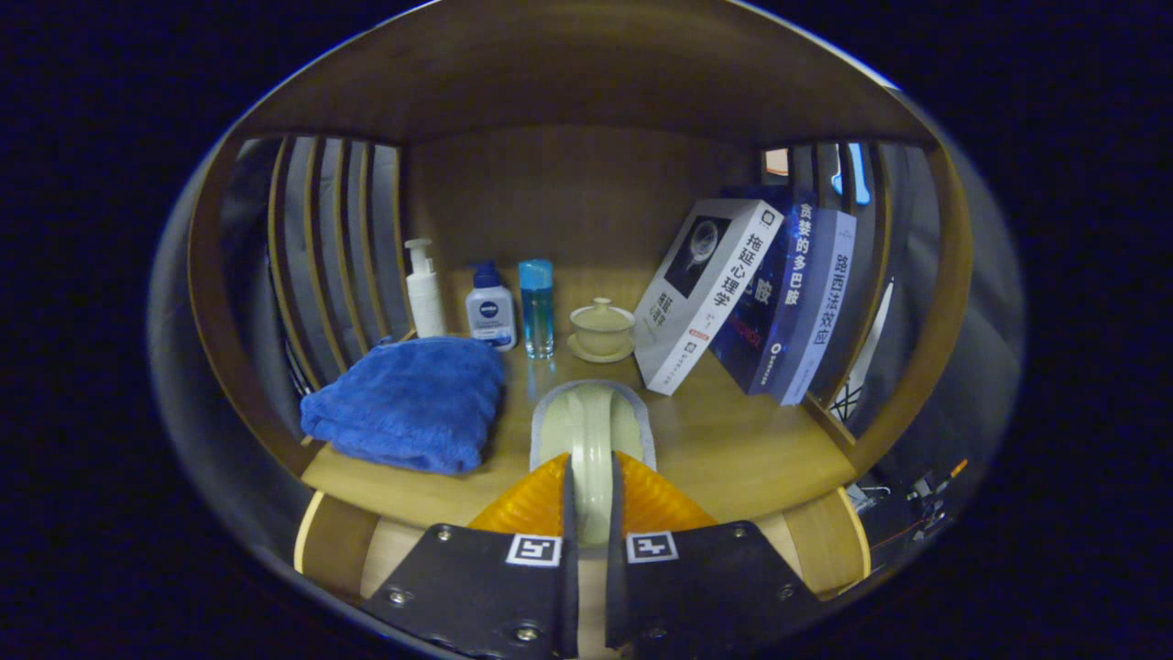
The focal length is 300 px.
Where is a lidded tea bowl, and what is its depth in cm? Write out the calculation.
Pixel: (602, 327)
Endpoints: (572, 329), (632, 331)
Size in pixels = sqrt((632 - 572)^2 + (331 - 329)^2) = 60 px
Real size ≈ 7.2 cm
Depth = focal length * real size / size in pixels = 300 * 7.2 / 60 = 36.0 cm
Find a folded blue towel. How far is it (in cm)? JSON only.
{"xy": [408, 400], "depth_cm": 21.0}
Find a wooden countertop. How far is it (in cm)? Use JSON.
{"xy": [733, 440], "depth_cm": 25.6}
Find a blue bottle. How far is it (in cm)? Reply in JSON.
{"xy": [537, 307], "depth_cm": 36.4}
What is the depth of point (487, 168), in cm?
33.9
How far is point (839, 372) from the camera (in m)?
0.237
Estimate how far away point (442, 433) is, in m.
0.190
